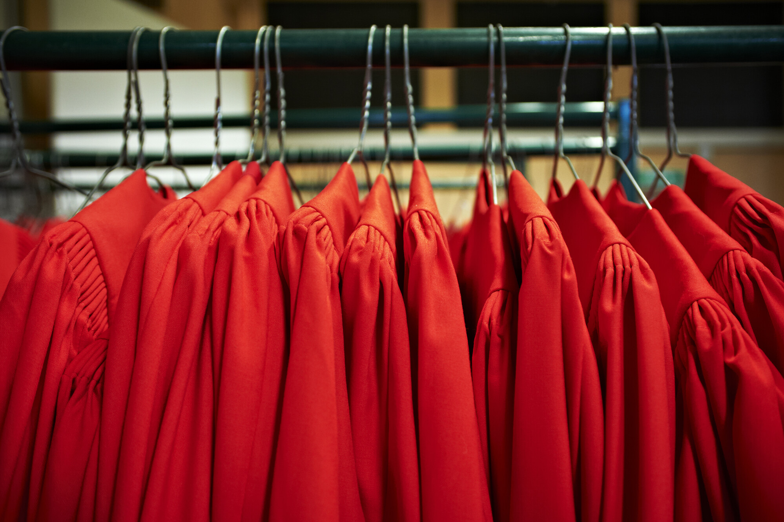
> Which is nearer to the camera, would you say: the spot at (229, 281) or the hanger hook at (606, 127)? Tell me briefly.
The spot at (229, 281), by the look of it.
> Is the wire hanger at (389, 113) farther from the camera than the spot at (139, 281), or is it the other way around? Answer in a sentence.
That's the wire hanger at (389, 113).
> how about the spot at (724, 282), is it farther than 0.2 m from the camera
Yes.
> Could you estimate how far the spot at (739, 266) is from the camera? Give it in m. Tell me briefly.
About 0.42 m.
